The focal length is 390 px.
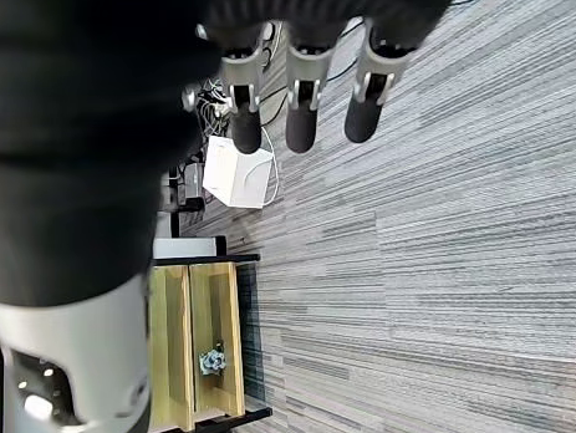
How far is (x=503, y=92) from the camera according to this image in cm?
73.1

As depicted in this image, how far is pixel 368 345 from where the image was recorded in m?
0.967

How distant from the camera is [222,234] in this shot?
5.345 feet

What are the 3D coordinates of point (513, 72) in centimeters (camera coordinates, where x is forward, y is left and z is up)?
(71.8, -36.9, 23.9)

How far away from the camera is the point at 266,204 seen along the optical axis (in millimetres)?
1343

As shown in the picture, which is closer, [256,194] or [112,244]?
[112,244]

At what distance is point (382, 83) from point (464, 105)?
712 mm

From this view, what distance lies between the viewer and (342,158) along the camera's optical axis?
3.421 feet

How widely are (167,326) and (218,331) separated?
0.641ft

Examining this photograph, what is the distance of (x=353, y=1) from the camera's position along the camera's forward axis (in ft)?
0.242

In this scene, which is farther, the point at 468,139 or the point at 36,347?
the point at 468,139

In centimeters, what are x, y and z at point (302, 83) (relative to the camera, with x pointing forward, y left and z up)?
(14.7, -0.5, 4.9)

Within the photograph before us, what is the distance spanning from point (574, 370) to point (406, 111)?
54.5 centimetres

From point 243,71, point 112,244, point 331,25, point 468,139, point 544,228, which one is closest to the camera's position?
point 112,244

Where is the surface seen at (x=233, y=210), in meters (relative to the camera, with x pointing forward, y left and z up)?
(1.542, 0.218, 0.024)

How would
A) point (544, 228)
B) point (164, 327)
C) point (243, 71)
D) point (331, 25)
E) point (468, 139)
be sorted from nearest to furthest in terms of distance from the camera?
point (331, 25) → point (243, 71) → point (544, 228) → point (468, 139) → point (164, 327)

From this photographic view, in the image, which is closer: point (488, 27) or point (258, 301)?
point (488, 27)

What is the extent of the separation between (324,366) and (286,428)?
31.0 cm

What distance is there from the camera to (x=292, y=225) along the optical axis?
121.4 cm

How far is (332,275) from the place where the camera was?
3.511ft

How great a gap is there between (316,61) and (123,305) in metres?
0.096

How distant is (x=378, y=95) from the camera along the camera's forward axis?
16.3 cm
